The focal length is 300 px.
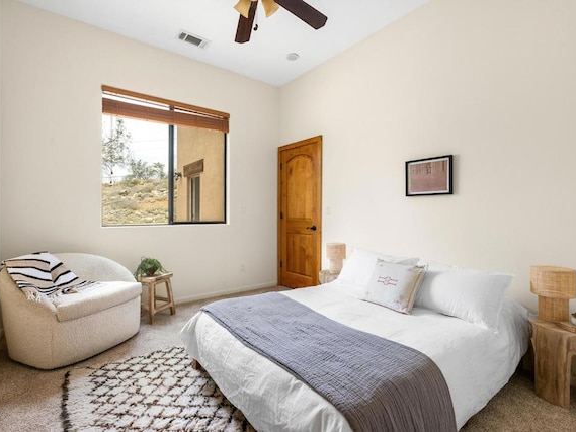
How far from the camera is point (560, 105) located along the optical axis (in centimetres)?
218

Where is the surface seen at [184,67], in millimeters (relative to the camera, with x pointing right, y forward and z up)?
(-1342, 3789, 1929)

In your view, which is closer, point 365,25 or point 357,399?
point 357,399

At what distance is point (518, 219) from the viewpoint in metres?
2.37

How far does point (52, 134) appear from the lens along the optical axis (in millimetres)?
2932

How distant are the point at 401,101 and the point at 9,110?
3.85 meters

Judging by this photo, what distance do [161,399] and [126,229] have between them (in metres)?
2.13

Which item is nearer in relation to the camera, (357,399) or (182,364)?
(357,399)

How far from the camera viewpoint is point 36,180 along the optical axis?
2849 millimetres

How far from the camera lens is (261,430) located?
1.44 metres

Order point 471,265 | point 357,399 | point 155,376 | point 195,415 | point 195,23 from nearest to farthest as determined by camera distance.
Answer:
point 357,399, point 195,415, point 155,376, point 471,265, point 195,23

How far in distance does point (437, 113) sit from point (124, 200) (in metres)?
3.59

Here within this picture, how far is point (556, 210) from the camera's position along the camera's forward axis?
219 centimetres

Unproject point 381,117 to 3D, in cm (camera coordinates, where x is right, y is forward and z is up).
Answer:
(103, 333, 109)

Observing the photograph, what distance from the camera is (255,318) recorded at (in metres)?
2.02

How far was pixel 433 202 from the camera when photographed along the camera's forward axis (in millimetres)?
2893

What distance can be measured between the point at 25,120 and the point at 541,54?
447cm

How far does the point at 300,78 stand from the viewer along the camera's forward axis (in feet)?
14.3

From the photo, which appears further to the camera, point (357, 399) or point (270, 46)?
point (270, 46)

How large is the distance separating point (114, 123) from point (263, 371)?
3396 mm

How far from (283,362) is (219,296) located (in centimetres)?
278

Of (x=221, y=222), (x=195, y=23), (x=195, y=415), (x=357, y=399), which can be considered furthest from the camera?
(x=221, y=222)

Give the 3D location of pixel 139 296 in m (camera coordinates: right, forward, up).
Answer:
(-1.40, 2.74, -0.76)
